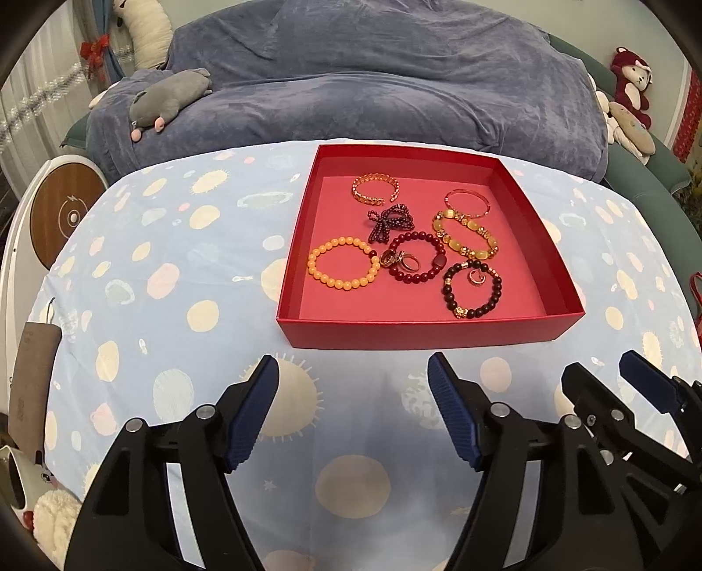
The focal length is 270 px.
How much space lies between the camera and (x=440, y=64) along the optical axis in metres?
0.815

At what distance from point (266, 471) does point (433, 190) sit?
0.347m

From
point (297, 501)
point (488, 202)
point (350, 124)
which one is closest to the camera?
point (297, 501)

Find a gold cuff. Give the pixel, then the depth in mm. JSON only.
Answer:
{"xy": [375, 189], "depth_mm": 320}

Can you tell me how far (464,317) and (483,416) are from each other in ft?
0.513

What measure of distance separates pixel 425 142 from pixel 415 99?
0.157m

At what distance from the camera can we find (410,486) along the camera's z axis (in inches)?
5.70

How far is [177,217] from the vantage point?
310 mm

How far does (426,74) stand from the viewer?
33.38 inches

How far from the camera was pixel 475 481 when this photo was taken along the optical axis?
5.56 inches

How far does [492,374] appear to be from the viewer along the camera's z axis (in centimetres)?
18.9

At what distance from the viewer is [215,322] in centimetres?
21.9

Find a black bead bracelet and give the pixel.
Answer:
(473, 288)

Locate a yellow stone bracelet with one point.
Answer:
(464, 232)

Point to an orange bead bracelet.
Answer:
[343,263]

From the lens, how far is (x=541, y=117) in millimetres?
689

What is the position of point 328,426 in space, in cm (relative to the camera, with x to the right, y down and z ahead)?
(-1.6, 9.9, 17.2)

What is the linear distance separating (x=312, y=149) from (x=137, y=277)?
32.1 centimetres

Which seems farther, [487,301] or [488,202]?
[488,202]

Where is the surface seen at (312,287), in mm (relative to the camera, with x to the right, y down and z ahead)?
(-35, 1, 238)

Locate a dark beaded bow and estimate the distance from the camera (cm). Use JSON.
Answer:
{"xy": [390, 222], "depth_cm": 27.2}

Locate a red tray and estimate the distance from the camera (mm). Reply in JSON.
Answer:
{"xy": [303, 245], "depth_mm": 238}

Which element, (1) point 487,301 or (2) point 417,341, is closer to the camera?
(2) point 417,341
